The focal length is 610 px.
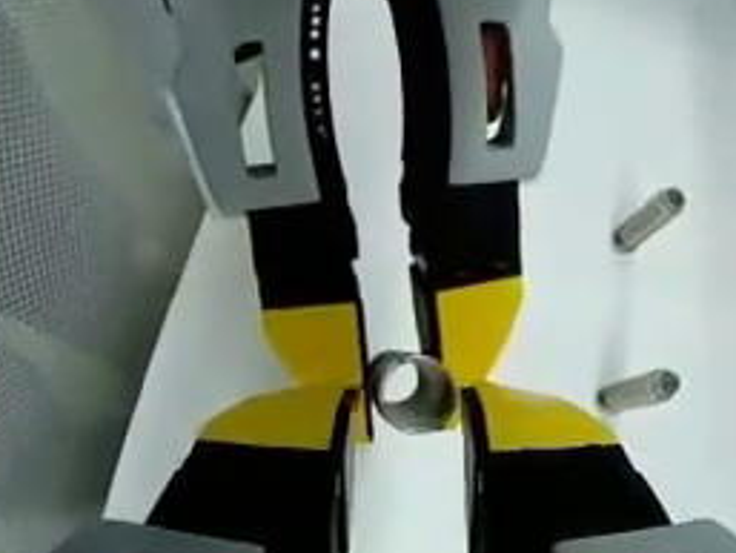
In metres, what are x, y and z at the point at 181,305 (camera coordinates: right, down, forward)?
(-0.089, 0.017, 0.286)

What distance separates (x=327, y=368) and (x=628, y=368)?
0.719 feet

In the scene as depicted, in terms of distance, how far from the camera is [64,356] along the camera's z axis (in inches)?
10.05

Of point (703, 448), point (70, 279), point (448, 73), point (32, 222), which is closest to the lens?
point (448, 73)

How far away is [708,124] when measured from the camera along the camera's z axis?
1.171ft

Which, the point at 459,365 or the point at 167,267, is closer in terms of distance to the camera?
the point at 459,365

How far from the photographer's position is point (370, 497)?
26.8 cm

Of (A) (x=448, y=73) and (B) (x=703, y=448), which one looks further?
(B) (x=703, y=448)

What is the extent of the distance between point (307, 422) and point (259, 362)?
0.186 metres

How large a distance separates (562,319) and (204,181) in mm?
232

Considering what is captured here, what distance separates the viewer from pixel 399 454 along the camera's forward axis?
276 mm

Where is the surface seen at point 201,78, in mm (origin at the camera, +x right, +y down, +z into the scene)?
(-32, -37, 109)

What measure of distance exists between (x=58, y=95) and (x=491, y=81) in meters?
0.182

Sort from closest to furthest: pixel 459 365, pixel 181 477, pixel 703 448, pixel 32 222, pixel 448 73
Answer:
pixel 181 477 → pixel 448 73 → pixel 459 365 → pixel 32 222 → pixel 703 448

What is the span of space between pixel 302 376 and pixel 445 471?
16.2 centimetres

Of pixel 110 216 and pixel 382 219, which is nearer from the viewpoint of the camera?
pixel 110 216

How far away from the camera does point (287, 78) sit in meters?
0.111

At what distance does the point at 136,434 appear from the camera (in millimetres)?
264

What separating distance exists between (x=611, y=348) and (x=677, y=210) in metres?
0.080

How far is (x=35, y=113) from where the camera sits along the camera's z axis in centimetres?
20.7

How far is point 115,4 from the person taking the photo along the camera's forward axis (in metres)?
0.227

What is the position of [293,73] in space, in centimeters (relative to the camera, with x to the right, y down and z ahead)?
(-1.5, -3.8, 11.1)

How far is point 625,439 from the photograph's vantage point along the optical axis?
0.940 ft
